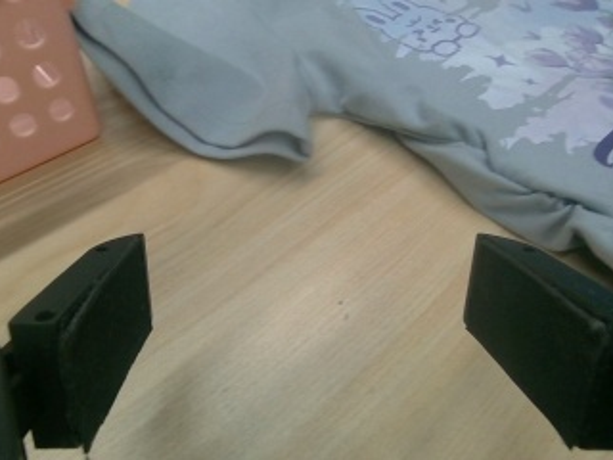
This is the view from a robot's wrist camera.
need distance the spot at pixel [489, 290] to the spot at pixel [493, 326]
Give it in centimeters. 0.8 cm
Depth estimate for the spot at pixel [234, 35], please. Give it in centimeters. 24.6 cm
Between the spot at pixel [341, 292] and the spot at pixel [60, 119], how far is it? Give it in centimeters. 13.0 cm
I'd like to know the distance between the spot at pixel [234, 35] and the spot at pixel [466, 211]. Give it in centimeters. 16.8 cm
